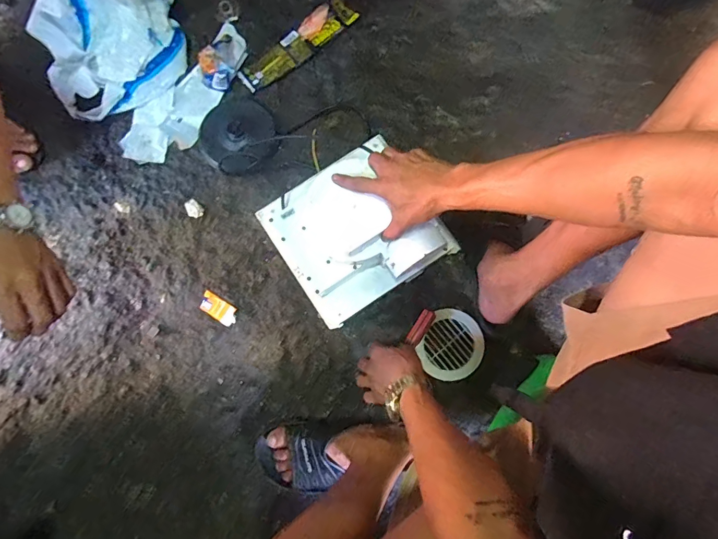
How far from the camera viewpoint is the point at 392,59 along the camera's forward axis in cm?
83.3

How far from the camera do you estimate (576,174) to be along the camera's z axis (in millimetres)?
386

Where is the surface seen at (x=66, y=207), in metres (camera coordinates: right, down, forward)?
(-0.550, -0.117, 0.788)

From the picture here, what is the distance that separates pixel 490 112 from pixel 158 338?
757mm

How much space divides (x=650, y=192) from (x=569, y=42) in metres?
0.674

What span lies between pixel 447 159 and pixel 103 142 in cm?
66.5

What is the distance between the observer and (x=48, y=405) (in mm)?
718

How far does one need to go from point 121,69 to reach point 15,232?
0.440 m

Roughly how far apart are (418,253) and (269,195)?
1.098 ft

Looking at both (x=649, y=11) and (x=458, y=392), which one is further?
(x=649, y=11)

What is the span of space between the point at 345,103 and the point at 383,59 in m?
0.120

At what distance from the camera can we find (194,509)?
675mm

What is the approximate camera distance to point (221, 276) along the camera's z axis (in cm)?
76.3

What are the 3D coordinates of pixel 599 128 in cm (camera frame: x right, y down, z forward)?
(47.3, -27.7, 82.5)

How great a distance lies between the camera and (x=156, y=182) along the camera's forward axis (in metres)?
0.798

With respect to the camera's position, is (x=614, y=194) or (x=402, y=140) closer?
(x=614, y=194)

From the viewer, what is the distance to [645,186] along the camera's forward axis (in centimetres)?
34.3

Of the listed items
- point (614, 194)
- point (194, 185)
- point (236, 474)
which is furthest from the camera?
point (194, 185)

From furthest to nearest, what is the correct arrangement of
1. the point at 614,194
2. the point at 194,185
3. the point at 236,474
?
the point at 194,185, the point at 236,474, the point at 614,194

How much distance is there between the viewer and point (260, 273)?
76.5 centimetres

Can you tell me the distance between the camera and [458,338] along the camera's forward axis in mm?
726

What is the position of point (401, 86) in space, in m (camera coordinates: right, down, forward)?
(0.084, -0.359, 0.825)

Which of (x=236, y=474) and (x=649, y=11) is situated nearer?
(x=236, y=474)
